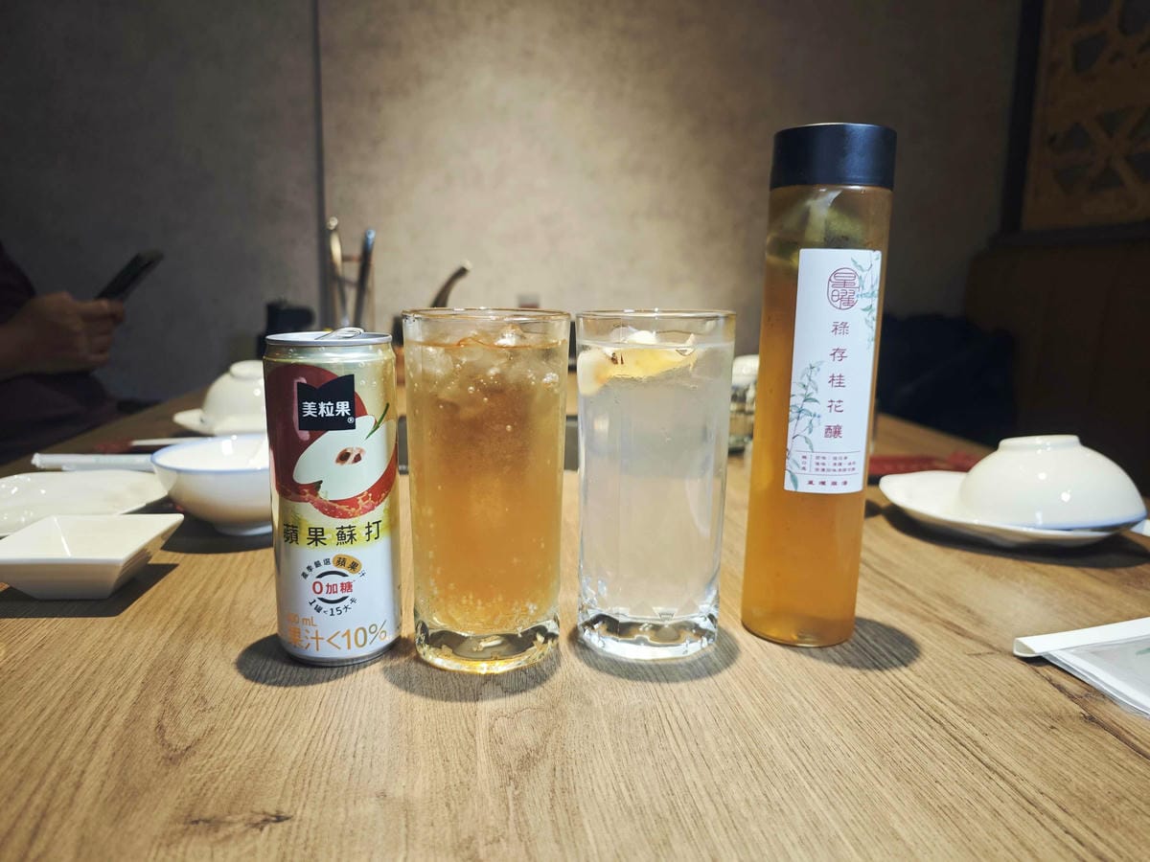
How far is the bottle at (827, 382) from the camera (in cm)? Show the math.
Opposite edges: (837, 122), (794, 645)
Real size: about 25.3 cm
Apparent size = sqrt((837 - 794)^2 + (645 - 122)^2) = 525 px
Focal length: about 760 px
Depth = focal length * real size / apparent size = 760 * 25.3 / 525 = 36.6 cm
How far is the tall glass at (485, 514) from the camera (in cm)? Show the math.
Opposite edges: (485, 307), (485, 675)
Real size: about 16.9 cm
Apparent size = 675 - 307 = 368 px
Depth = focal length * real size / apparent size = 760 * 16.9 / 368 = 34.9 cm
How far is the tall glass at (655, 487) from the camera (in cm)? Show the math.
Opposite edges: (655, 309), (655, 660)
Real size: about 16.9 cm
Apparent size = 660 - 309 = 351 px
Depth = focal length * real size / apparent size = 760 * 16.9 / 351 = 36.6 cm
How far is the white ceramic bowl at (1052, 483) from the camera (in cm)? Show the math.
Opposite edges: (958, 492), (1140, 492)
Real size: about 12.7 cm
Apparent size = 1140 - 958 = 182 px
Depth = focal length * real size / apparent size = 760 * 12.7 / 182 = 53.0 cm
